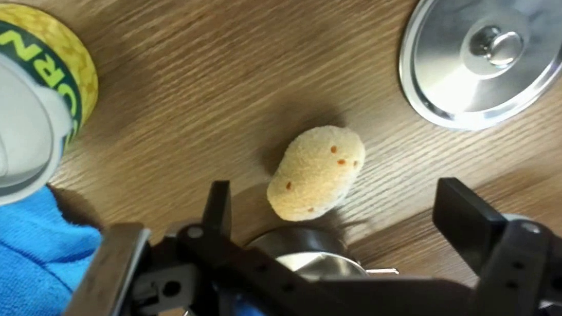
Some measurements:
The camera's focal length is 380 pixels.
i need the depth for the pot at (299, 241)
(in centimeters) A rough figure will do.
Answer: 22 cm
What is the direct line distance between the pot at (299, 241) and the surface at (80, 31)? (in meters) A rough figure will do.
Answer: 0.16 m
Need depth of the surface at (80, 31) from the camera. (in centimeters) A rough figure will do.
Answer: 17 cm
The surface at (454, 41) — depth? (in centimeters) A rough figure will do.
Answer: 19 cm
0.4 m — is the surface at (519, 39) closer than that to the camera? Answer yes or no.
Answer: Yes
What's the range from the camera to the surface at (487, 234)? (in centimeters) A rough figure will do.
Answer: 13 cm
